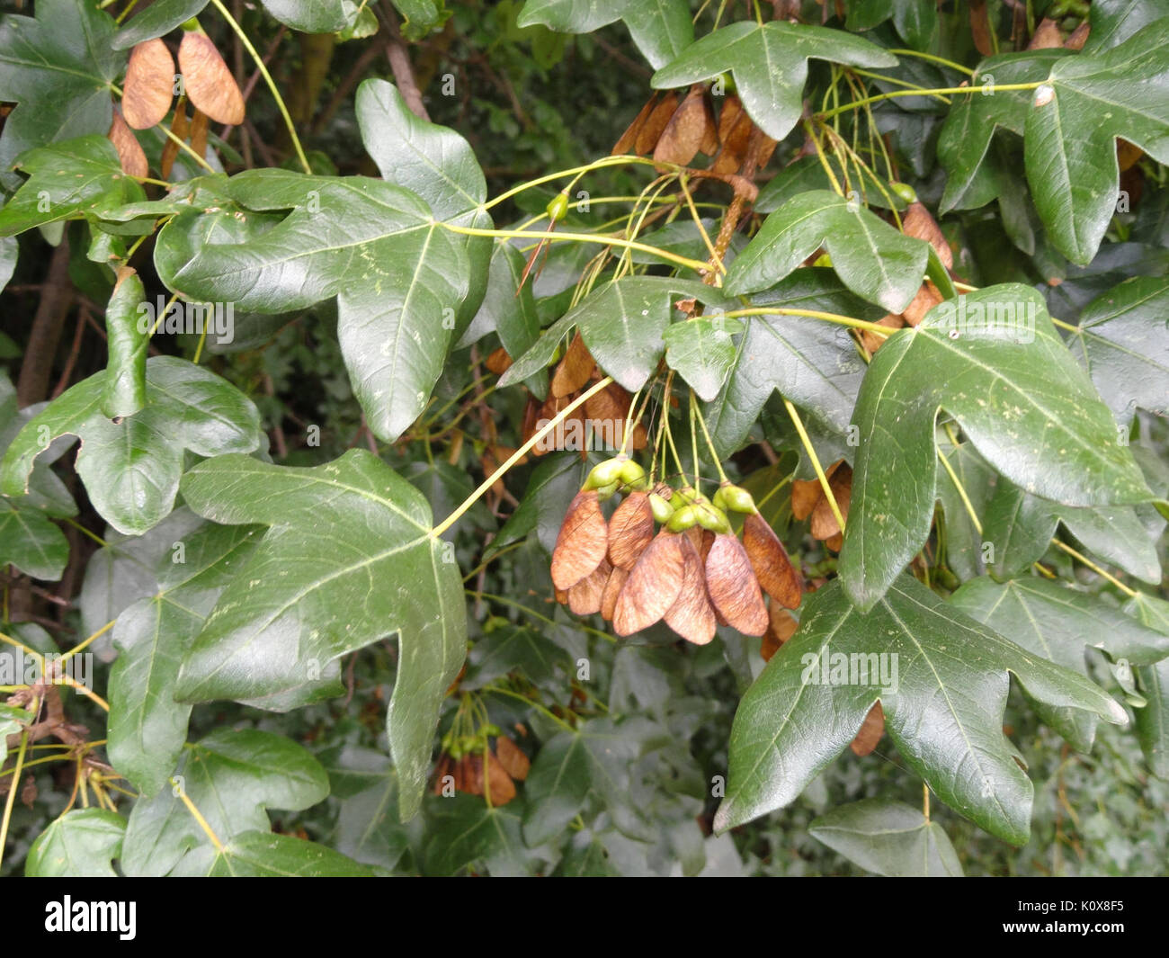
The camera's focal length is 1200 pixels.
1. Depth to the cluster of samaras located at <669, 557>, please. [inches] Round it. Tell me briefly.
8 inches, roughly.
